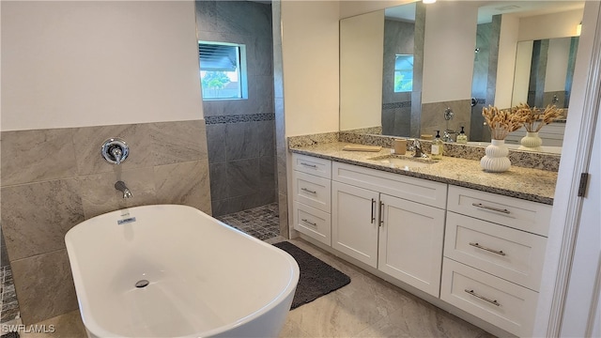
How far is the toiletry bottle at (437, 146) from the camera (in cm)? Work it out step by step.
Edge pixels: (437, 130), (436, 159)
Physical size ≈ 21.3 cm
Size in pixels = √((437 - 436)² + (159 - 130)²) = 29 px
Focal length ≈ 350 px
Distance from the camera = focal length · physical size / size in pixels = 350 · 21.3 / 29 = 257.1 cm
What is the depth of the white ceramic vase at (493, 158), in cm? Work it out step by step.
Edge pixels: (495, 139), (495, 172)
Physical size ≈ 19.2 cm
Size in pixels = 172 - 139 = 33 px
Distance from the camera = focal length · physical size / size in pixels = 350 · 19.2 / 33 = 203.6 cm
